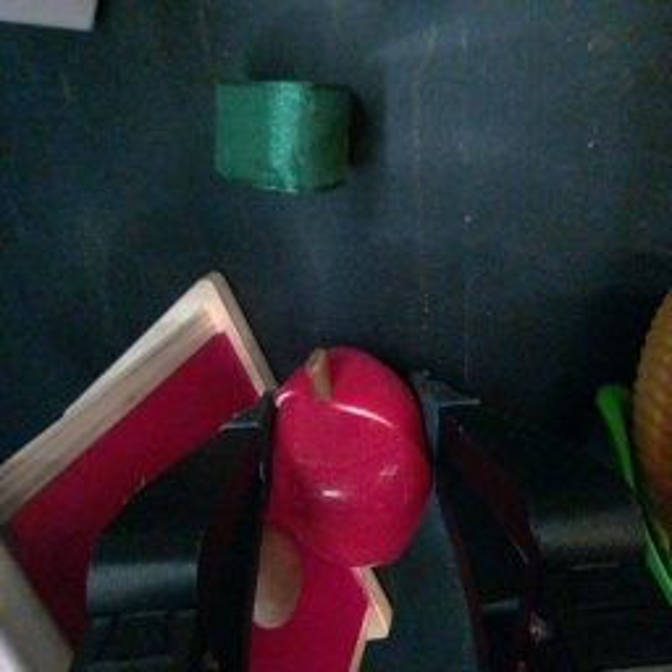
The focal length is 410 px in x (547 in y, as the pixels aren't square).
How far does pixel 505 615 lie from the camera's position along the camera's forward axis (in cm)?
10.0

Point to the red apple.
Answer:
[355,452]

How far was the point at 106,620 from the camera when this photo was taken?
0.225ft

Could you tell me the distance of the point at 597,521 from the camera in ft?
0.237

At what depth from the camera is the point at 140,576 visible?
0.226 feet

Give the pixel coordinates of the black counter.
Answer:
(500, 237)

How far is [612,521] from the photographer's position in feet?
0.238

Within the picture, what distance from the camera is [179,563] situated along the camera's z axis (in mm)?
69

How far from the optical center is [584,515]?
0.238 ft

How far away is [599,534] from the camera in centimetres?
7.2

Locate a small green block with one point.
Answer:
[282, 137]

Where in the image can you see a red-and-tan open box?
(137, 447)
